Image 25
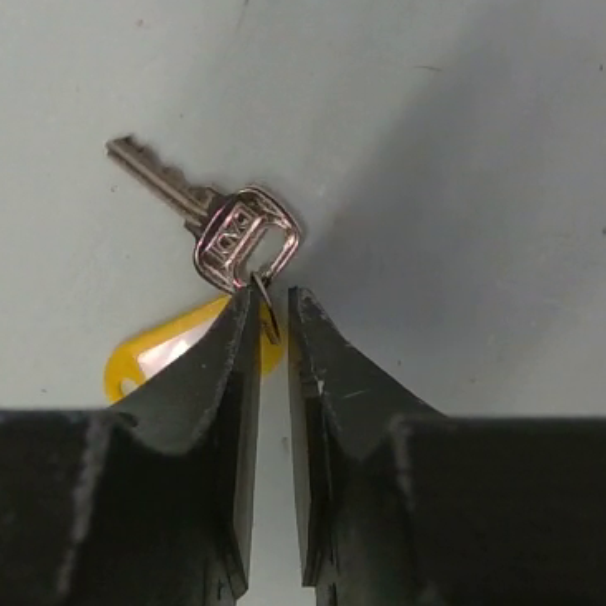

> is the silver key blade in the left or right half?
left
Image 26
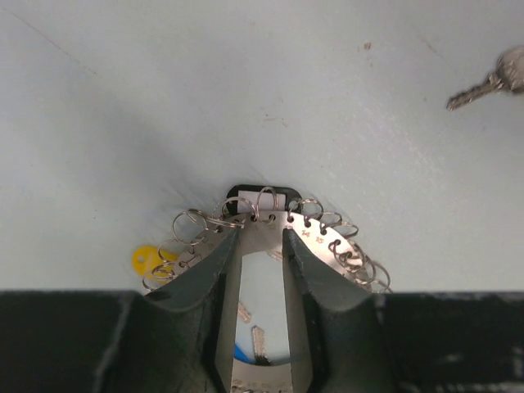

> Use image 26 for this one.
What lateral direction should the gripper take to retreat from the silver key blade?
left
